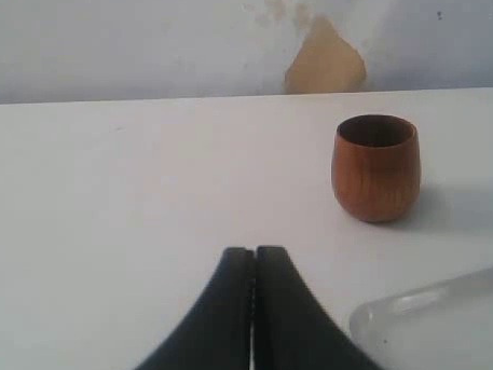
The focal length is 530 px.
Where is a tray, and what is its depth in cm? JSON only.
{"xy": [490, 342], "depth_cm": 33.9}
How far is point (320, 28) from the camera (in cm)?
66.7
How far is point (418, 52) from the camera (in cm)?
68.4
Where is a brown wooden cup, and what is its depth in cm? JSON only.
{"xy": [374, 166], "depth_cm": 41.2}
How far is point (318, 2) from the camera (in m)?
0.648
